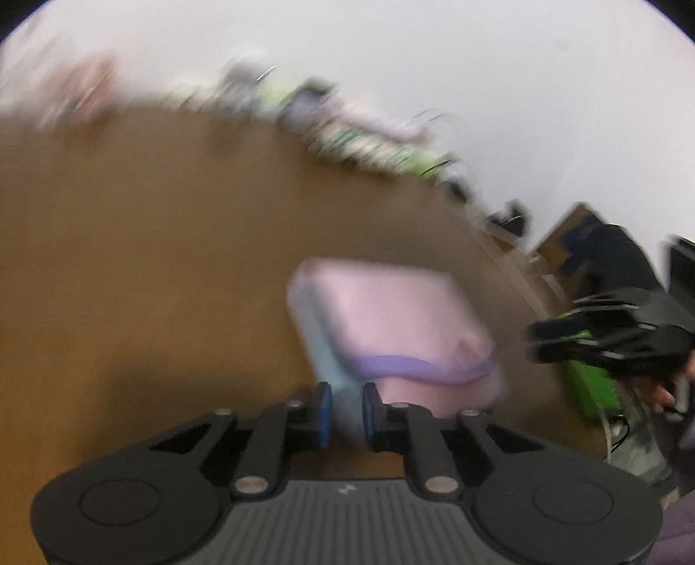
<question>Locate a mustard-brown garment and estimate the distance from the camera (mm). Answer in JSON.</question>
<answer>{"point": null, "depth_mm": null}</answer>
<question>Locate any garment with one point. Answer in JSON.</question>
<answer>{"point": [392, 313]}</answer>
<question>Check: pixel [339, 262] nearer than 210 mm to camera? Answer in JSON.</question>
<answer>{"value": false}</answer>
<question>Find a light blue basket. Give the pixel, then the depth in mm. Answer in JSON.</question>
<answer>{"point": null, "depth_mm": null}</answer>
